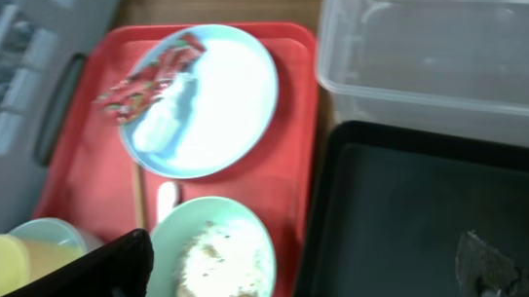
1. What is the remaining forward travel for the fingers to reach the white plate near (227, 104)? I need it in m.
0.265 m
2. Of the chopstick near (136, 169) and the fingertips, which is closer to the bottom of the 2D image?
The fingertips
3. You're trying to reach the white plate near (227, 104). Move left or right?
Left
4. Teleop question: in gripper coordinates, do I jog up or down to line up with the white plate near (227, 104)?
Down
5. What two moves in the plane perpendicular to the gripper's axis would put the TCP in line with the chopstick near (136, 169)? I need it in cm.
Left 18.8 cm and down 11.5 cm
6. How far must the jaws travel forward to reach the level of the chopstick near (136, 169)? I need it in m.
0.227 m
